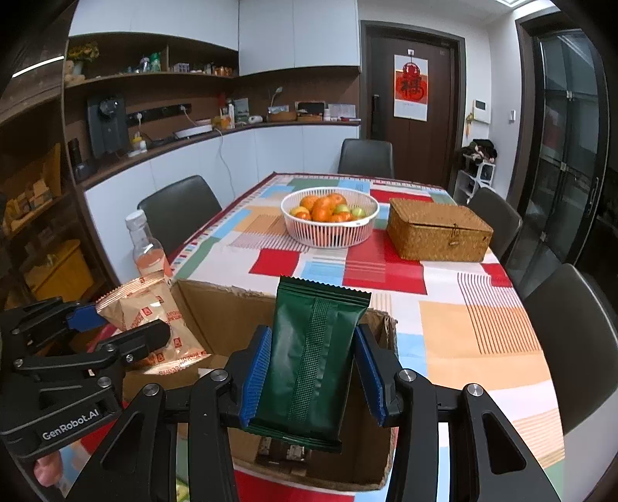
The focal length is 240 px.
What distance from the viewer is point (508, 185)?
131.1cm

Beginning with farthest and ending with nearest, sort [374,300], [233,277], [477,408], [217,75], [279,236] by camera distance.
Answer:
[217,75], [279,236], [233,277], [374,300], [477,408]

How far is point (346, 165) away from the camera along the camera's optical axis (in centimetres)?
154.6

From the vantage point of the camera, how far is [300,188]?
94.5 cm

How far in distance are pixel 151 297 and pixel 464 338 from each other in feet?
1.411

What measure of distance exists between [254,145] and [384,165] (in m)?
1.101

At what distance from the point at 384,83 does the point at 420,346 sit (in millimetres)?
2332

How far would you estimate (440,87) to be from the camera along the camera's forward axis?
5.064 feet

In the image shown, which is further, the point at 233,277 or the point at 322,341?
the point at 233,277

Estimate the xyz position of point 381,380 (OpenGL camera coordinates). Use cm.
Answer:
(2.5, -4.2, -7.8)

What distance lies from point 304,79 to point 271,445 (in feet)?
7.785

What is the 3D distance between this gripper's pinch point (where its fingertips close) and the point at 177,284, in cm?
18.7

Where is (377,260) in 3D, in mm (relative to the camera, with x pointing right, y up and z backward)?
(143, 12, -516)

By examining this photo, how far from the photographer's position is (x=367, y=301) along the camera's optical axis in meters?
0.128

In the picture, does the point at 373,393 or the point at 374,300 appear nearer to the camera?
the point at 373,393

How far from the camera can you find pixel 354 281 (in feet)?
1.512

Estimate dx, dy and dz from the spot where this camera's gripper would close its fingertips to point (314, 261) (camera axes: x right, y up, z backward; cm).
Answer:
(0.3, 4.7, -38.9)

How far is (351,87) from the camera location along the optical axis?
5.379 ft

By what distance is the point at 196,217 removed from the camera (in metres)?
0.883

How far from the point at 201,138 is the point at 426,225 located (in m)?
1.352

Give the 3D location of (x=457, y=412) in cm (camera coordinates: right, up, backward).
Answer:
(5.3, -5.4, -6.3)

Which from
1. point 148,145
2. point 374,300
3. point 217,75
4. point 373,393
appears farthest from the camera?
point 217,75

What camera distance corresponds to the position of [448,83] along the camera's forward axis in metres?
1.486

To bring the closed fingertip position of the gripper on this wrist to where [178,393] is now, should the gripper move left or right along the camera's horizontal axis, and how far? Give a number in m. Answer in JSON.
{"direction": "left", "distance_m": 0.051}

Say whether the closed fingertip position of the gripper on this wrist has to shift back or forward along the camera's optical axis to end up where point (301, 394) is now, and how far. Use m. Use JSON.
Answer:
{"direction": "back", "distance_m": 0.024}

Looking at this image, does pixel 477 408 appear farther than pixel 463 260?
No

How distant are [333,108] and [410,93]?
0.779 m
